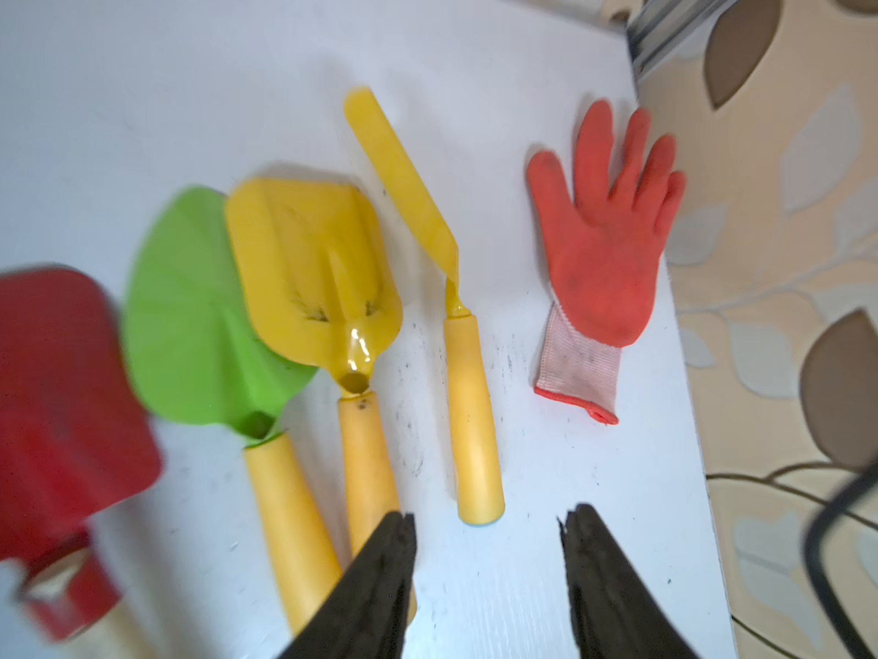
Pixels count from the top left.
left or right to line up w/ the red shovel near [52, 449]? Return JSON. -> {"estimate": "left"}
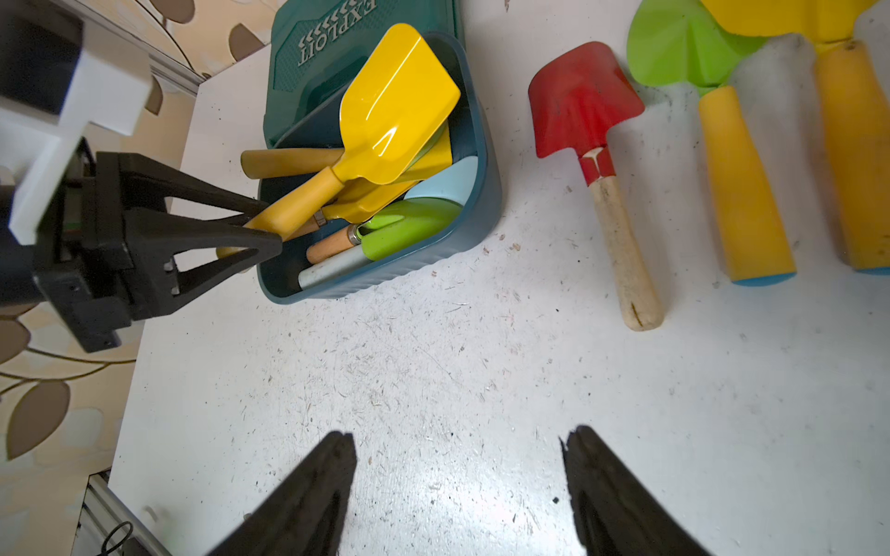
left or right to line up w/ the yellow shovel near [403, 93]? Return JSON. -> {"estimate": "left"}
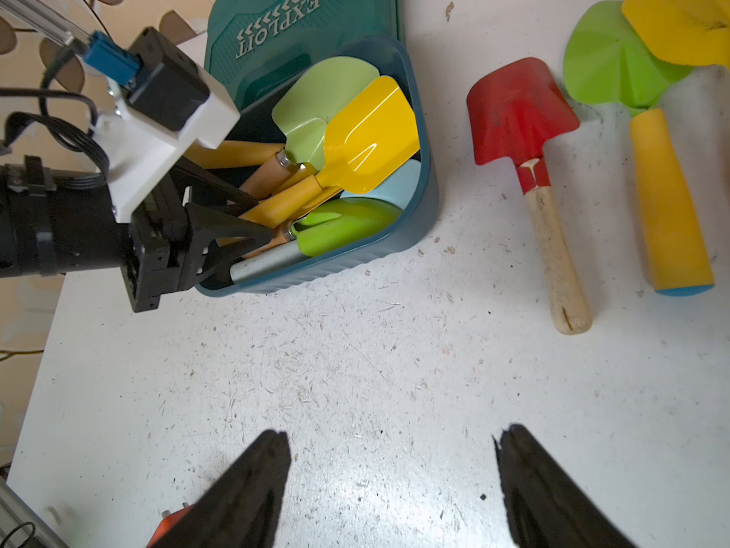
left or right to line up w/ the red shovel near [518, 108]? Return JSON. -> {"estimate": "right"}
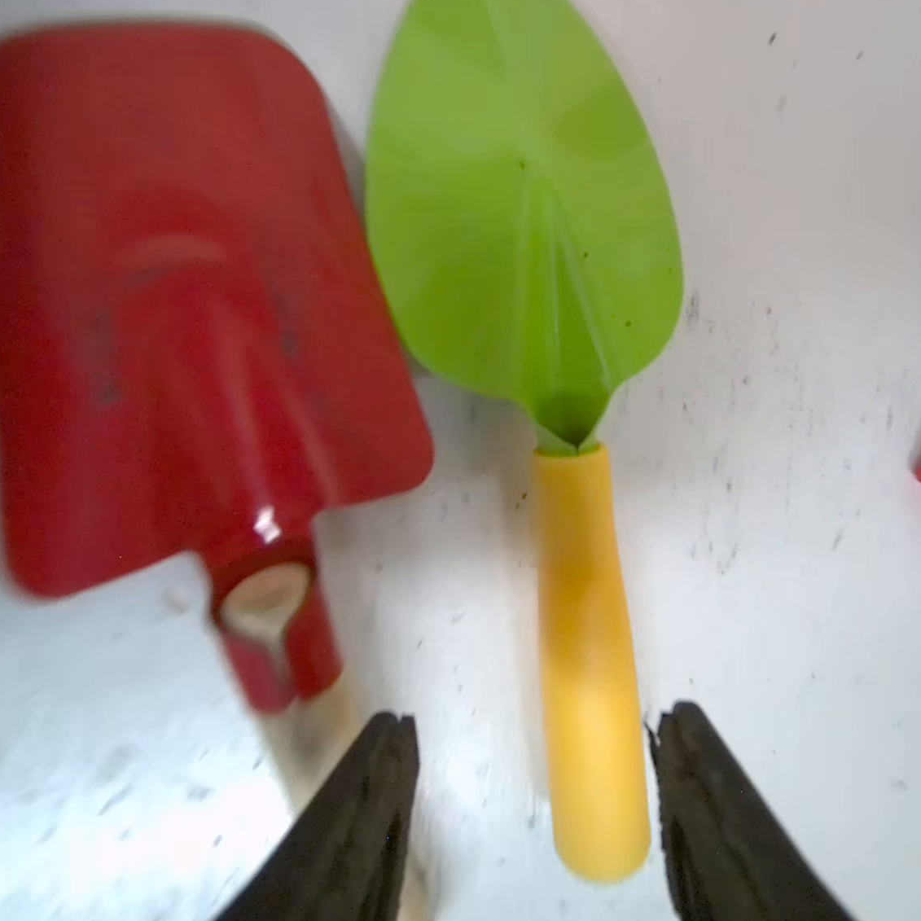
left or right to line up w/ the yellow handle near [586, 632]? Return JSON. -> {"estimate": "right"}
